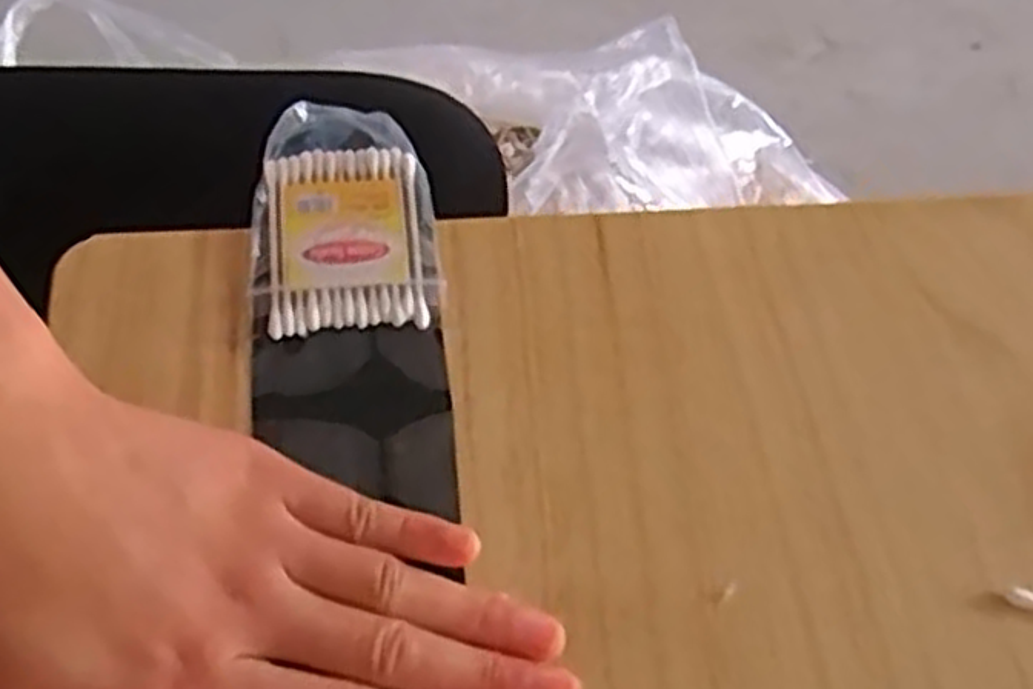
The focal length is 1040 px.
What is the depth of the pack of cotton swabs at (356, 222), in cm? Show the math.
Edge pixels: (303, 102), (303, 340)
Physical size ≈ 8.3 cm
Size in the image = 340 - 102 = 238 px
Depth = focal length * physical size / size in the image = 1040 * 8.3 / 238 = 36.3 cm
